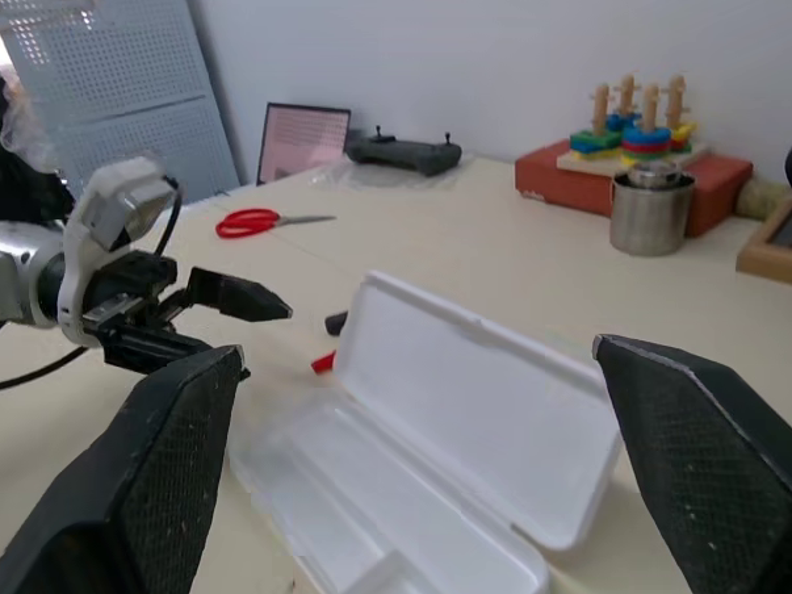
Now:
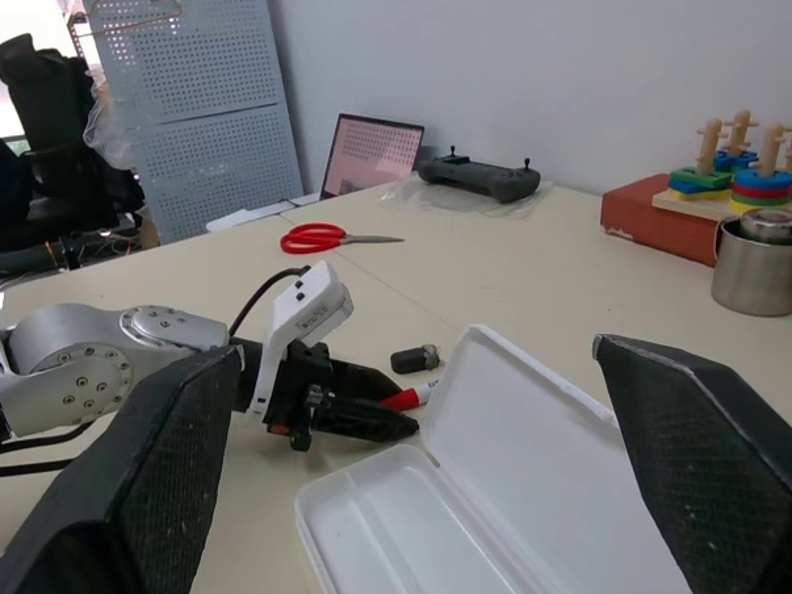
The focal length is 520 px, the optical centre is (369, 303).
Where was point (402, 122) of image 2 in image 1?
[329, 107]
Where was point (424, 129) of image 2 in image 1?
[351, 112]
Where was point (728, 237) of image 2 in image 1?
[619, 189]
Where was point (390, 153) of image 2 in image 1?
[320, 137]
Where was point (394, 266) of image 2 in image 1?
[327, 241]
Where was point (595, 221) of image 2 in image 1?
[511, 186]
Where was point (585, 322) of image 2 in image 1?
[500, 275]
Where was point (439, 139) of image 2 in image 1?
[366, 121]
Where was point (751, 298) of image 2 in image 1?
[641, 241]
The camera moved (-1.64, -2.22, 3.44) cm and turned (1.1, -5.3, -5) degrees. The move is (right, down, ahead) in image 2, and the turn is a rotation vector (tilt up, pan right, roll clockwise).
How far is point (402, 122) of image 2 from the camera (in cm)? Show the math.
In image 1: (329, 107)
Lens distortion: small
With the camera's turn undone = (329, 107) rotated by (-1.1, 5.3, 5) degrees = (394, 118)
Disparity in x = 394 - 402 = -8 px, too small to triangulate
Estimated depth: about 114.9 cm
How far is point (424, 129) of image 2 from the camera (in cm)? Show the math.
In image 1: (351, 112)
Lens distortion: small
With the camera's turn undone = (351, 112) rotated by (-1.1, 5.3, 5) degrees = (415, 124)
Disparity in x = 415 - 424 = -9 px, too small to triangulate
Estimated depth: about 108.9 cm
